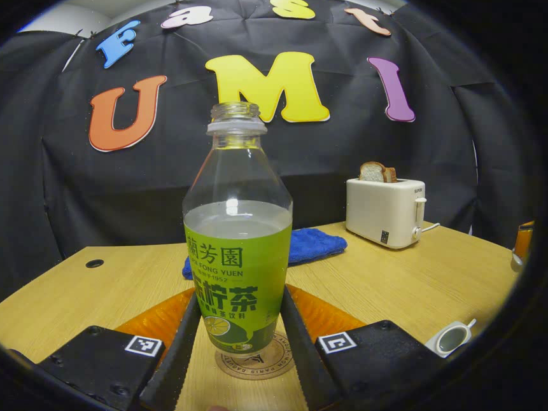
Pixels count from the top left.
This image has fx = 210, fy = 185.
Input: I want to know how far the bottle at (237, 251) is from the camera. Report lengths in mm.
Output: 85 millimetres.
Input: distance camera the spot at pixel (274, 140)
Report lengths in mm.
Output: 495 millimetres.
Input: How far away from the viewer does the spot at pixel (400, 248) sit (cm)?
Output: 35.4 centimetres.
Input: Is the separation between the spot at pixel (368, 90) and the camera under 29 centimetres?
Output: No.
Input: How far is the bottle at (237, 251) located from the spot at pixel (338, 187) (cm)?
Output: 51.7 centimetres.
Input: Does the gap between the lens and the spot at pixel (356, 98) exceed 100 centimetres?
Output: No.
